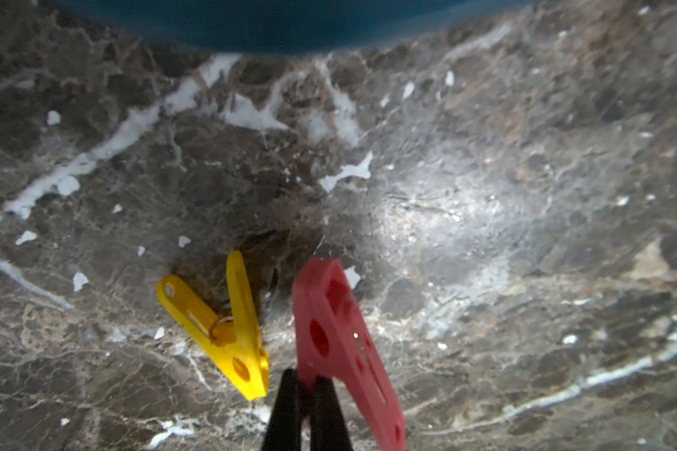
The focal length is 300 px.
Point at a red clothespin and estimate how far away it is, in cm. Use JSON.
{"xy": [338, 354], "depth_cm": 7.1}
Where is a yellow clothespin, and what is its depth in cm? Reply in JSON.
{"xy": [227, 337], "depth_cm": 10.9}
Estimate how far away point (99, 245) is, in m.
0.110
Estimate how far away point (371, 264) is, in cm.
10.9
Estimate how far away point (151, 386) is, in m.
0.132
